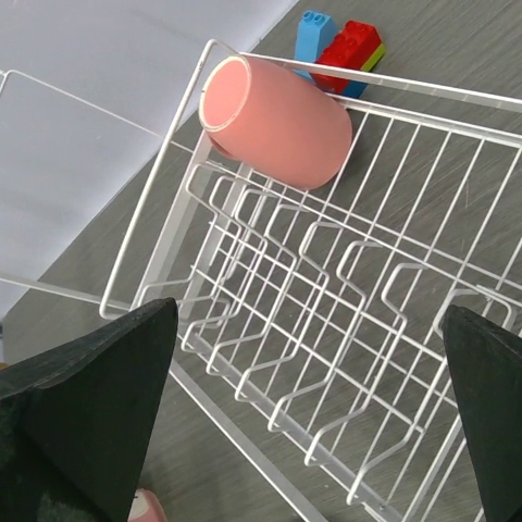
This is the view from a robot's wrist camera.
Input: How much does the wrist need to advance for the fingertips to be even with the mug? Answer in mm. A rough figure will do. Don't use digits.
Output: two hundred two millimetres
Input: By how much, and which way, is the mug off to the side of the gripper? Answer in mm. A rough figure will do. Don't use digits.
Output: twenty-five millimetres left
